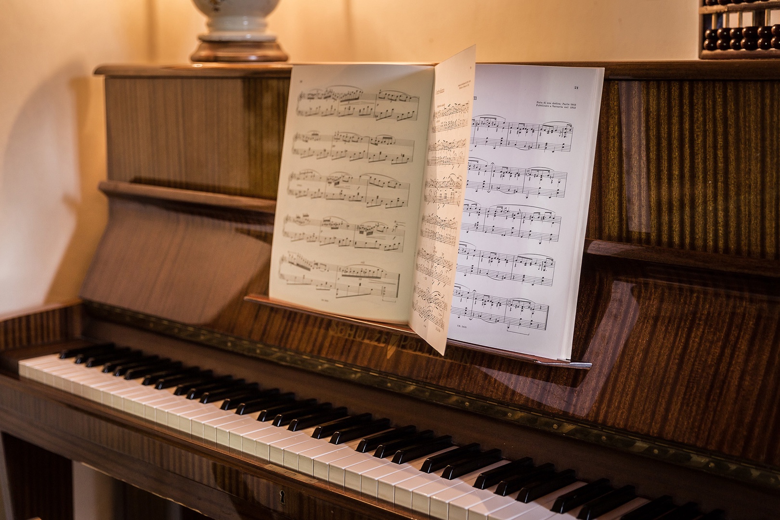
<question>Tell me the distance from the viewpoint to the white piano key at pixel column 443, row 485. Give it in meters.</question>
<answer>roughly 1.078 meters</answer>
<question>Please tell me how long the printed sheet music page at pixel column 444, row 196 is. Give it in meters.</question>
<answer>roughly 0.306 meters</answer>
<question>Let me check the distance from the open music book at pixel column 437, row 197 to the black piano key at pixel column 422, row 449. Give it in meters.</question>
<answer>roughly 0.268 meters</answer>
